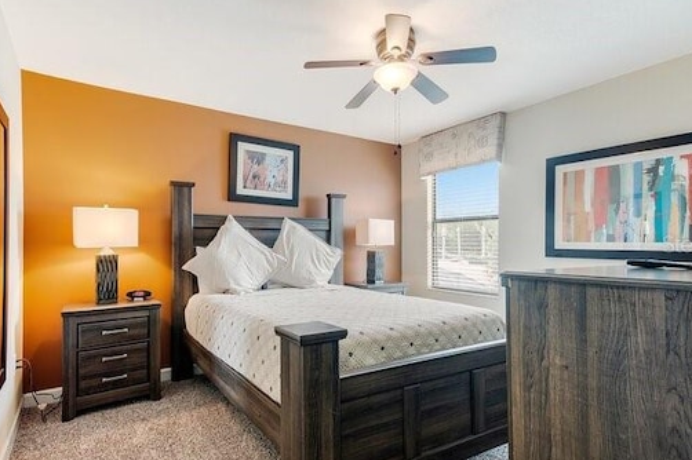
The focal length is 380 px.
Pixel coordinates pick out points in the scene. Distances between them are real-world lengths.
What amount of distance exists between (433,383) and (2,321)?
7.29 ft

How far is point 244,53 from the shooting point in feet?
8.80

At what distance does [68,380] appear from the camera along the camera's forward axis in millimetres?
2481

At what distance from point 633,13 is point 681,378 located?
91.8 inches

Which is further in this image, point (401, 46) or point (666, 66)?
point (666, 66)

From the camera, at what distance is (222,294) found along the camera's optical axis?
318 centimetres

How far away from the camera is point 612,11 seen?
90.4 inches

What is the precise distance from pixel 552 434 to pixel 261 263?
2774mm

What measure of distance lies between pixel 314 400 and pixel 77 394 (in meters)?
2.07

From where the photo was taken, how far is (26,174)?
2.84 metres

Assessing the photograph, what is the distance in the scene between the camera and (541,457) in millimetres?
1036

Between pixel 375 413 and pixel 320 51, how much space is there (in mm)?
2302

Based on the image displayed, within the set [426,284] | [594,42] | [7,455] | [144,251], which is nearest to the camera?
[7,455]

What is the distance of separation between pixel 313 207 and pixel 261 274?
48.4 inches

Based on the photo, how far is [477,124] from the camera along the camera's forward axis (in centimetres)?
414

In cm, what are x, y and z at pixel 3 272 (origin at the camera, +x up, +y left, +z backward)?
(-23, 185, -196)

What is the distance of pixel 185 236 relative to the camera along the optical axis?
3386 mm

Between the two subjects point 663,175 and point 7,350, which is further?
point 663,175

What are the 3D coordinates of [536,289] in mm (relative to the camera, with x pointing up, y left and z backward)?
(-165, -516, -1069)

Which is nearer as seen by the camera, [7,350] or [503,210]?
[7,350]

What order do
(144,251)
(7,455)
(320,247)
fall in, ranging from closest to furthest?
(7,455) < (144,251) < (320,247)

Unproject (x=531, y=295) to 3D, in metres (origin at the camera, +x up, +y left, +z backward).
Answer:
(-0.18, -0.51, -1.08)

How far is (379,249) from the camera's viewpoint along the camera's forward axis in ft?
15.6
